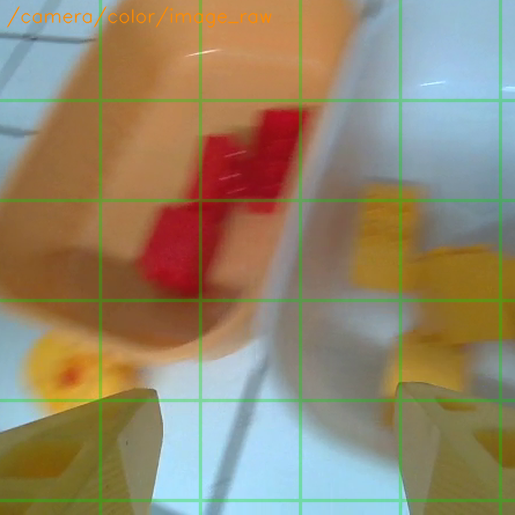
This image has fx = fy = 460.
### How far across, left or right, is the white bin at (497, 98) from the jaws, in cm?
13.9 centimetres to the right or so.

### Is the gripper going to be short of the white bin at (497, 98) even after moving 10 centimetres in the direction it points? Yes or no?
Yes.

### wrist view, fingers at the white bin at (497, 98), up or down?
Go up to aim at the white bin at (497, 98).

